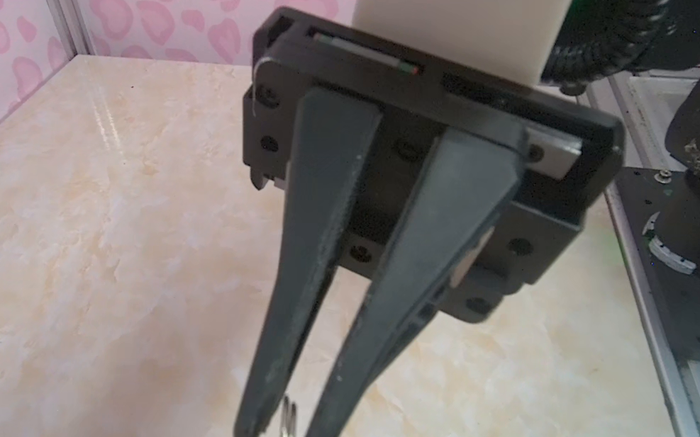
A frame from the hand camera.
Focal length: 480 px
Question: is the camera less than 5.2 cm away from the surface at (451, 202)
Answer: No

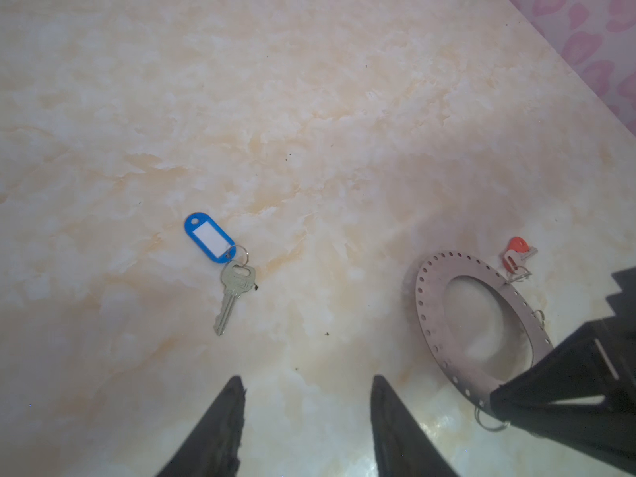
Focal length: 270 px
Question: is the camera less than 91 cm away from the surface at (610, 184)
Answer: Yes

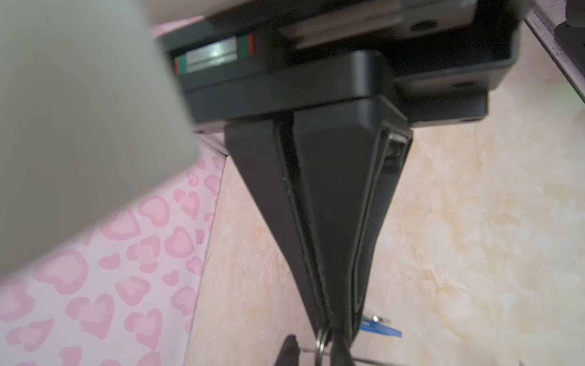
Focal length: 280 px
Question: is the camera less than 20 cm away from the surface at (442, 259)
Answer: No

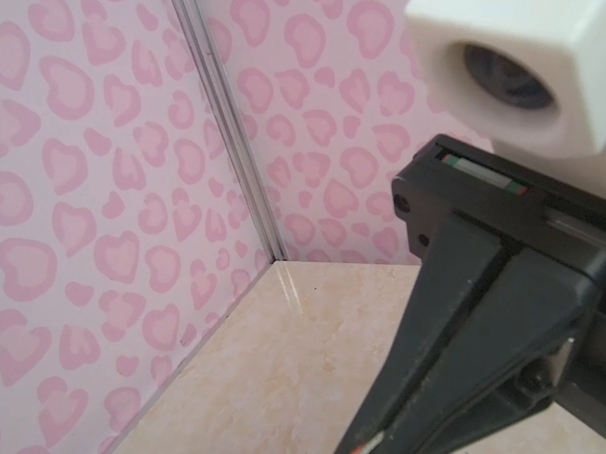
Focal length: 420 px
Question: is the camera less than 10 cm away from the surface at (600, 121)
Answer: Yes

